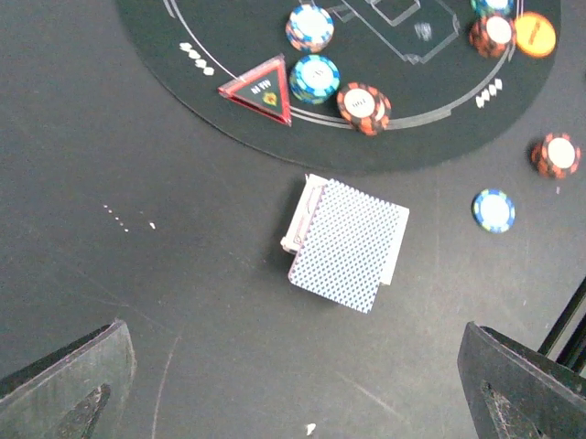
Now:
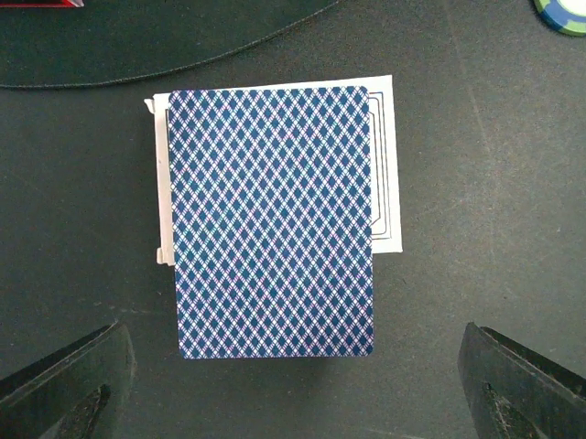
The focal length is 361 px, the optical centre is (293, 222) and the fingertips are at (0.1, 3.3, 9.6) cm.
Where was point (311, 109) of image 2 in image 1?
[378, 208]
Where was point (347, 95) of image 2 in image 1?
[393, 208]
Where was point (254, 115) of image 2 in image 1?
[357, 201]
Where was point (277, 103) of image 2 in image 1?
[367, 200]
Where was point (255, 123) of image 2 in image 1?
[356, 204]
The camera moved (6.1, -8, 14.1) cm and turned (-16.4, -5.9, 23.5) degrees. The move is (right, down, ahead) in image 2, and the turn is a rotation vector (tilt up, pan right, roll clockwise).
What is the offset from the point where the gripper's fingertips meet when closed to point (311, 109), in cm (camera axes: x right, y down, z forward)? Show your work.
Same point in image 1: (378, 208)
Lens distortion: small
With the camera's turn undone = (378, 208) rotated by (16.4, 5.9, -23.5) degrees = (388, 56)
Parallax in x = 388 - 311 = 77 px
Pixels from centre = 388 - 293 = 95 px
Depth = (focal length * move right - pixels from centre * move ahead) / parallax = (361 * 6.1 - 95 * 14.1) / 77 = (2202.1 - 1339.5) / 77 = 862.6 / 77 = 11.2 cm
Right of the camera = (x - centre x) * depth / focal length = (311 - 293) * 11.2 / 361 = 0.6 cm
Down from the camera = (y - centre y) * depth / focal length = (109 - 222) * 11.2 / 361 = -3.5 cm
From the fingertips = (right, down, depth) - fingertips = (0.6, -3.5, 11.2) - (0.1, 3.3, 9.6) = (0.5, -6.8, 1.6) cm
Is that point where the fingertips would close? no
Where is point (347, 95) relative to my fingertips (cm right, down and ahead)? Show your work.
Same point in image 1: (393, 208)
Lens distortion: small
With the camera's turn undone = (393, 208) rotated by (16.4, 5.9, -23.5) degrees = (404, 48)
Parallax in x = 404 - 347 = 57 px
Pixels from centre = 404 - 293 = 111 px
Depth = (focal length * move right - pixels from centre * move ahead) / parallax = (361 * 6.1 - 111 * 14.1) / 57 = (2202.1 - 1565.1) / 57 = 637 / 57 = 11.2 cm
Right of the camera = (x - centre x) * depth / focal length = (347 - 293) * 11.2 / 361 = 1.7 cm
Down from the camera = (y - centre y) * depth / focal length = (95 - 222) * 11.2 / 361 = -3.9 cm
From the fingertips = (right, down, depth) - fingertips = (1.7, -3.9, 11.2) - (0.1, 3.3, 9.6) = (1.6, -7.2, 1.6) cm
Is that point where the fingertips would close? no
